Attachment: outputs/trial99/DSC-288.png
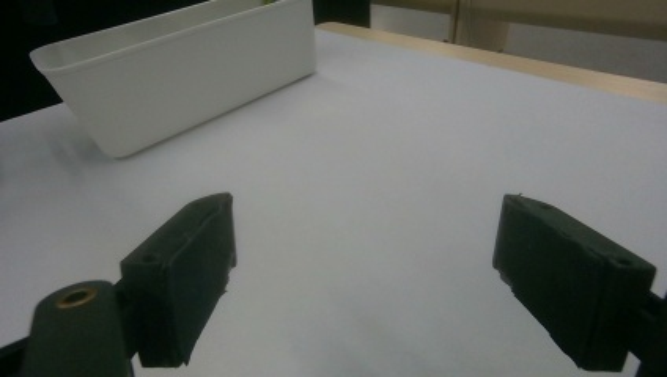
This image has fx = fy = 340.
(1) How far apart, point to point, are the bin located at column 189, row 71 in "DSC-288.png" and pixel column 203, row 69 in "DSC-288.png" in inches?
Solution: 0.6
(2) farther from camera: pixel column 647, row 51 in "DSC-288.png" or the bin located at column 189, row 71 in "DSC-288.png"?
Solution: pixel column 647, row 51 in "DSC-288.png"
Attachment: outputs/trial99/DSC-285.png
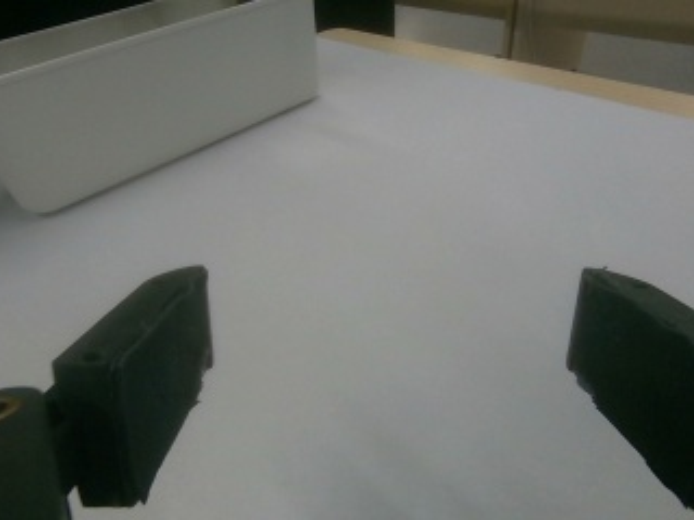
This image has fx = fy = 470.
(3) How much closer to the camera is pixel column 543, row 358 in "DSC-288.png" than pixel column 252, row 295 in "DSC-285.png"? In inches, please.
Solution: 3.6
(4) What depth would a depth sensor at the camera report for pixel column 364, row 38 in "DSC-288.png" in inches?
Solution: 22.1
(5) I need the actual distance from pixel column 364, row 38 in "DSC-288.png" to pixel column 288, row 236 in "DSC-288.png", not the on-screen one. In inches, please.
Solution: 17.1
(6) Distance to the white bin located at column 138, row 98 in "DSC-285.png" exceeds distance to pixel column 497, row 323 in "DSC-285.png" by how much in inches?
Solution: 4.3
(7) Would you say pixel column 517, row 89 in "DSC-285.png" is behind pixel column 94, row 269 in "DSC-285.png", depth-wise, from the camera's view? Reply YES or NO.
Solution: YES
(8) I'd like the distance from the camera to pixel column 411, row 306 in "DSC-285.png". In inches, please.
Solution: 9.3
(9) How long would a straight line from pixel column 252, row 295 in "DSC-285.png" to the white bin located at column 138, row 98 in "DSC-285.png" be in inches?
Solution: 7.2
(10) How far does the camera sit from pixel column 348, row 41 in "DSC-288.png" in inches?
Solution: 20.8
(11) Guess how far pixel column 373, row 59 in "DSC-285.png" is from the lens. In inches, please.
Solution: 20.2
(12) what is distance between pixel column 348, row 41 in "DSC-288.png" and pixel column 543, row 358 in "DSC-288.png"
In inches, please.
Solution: 19.1
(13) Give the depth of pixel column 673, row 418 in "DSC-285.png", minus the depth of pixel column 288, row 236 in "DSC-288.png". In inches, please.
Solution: -6.4
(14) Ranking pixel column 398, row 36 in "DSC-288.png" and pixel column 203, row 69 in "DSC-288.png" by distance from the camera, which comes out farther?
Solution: pixel column 398, row 36 in "DSC-288.png"
